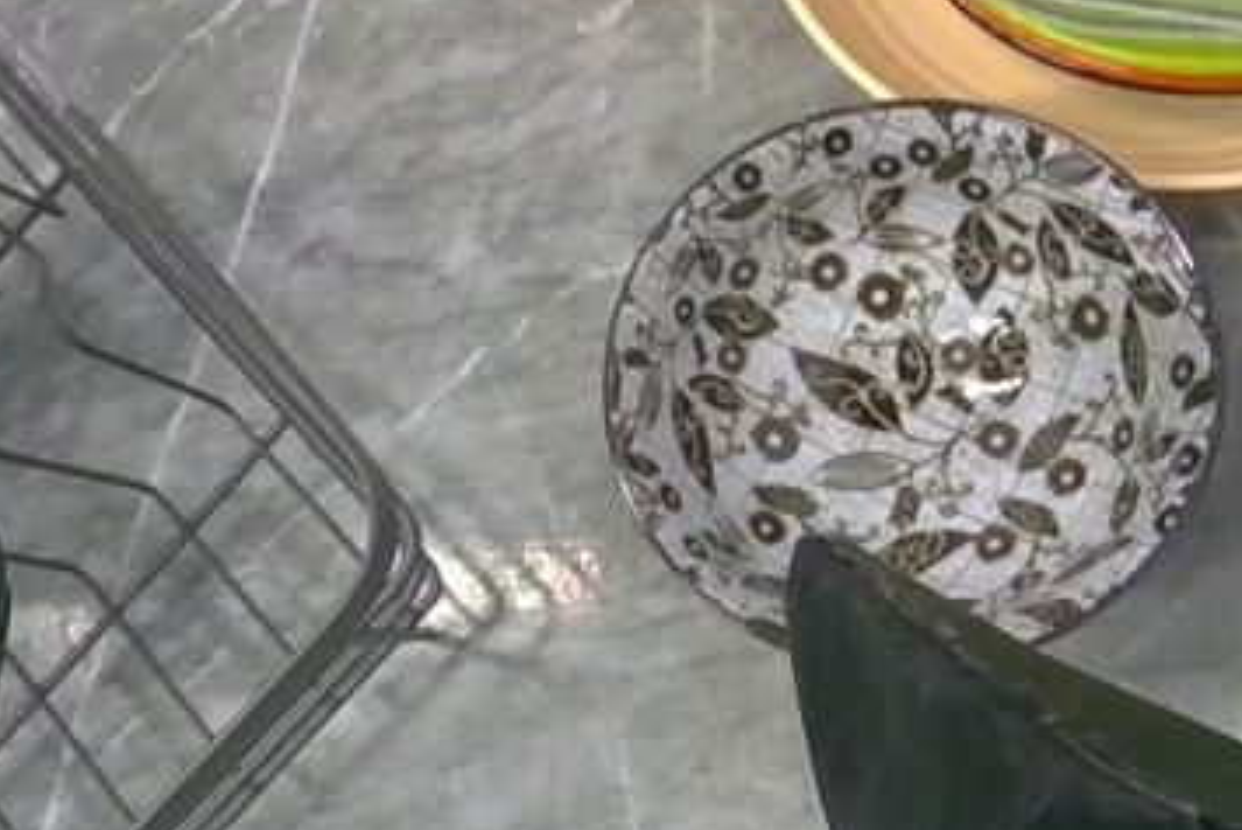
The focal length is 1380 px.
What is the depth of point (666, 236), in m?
0.297
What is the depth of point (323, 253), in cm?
39.4
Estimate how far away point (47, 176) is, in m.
0.437
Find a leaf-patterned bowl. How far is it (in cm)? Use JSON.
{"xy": [918, 334], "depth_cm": 31.8}
